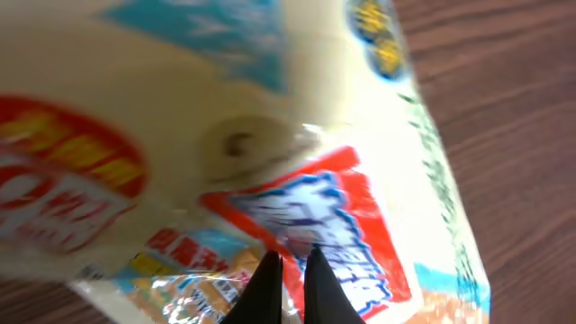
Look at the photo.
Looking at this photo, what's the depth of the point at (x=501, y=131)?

Roughly 14.0 cm from the viewpoint.

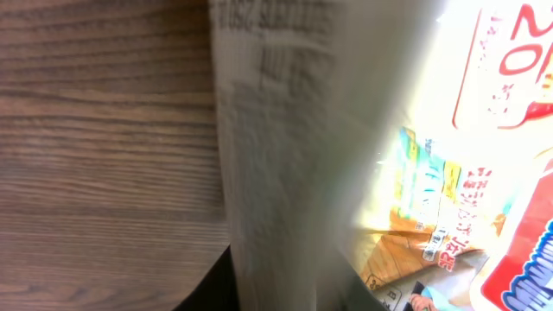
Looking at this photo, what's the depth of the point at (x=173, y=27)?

Roughly 10.7 cm from the viewpoint.

